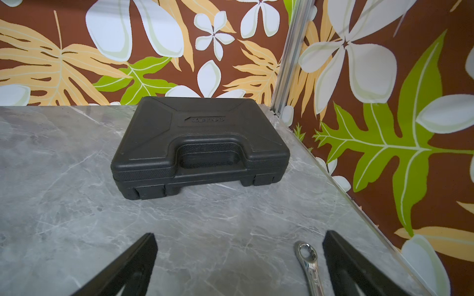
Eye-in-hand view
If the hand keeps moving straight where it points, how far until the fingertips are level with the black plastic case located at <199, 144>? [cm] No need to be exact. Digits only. 15
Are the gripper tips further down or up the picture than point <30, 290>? up
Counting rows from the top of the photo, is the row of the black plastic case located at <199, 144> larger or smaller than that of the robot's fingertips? smaller
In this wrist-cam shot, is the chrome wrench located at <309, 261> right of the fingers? yes
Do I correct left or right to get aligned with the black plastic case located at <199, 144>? left
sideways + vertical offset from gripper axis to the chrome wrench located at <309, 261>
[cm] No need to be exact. right by 8 and down by 10
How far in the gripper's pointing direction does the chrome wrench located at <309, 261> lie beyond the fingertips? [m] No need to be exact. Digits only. 0.05
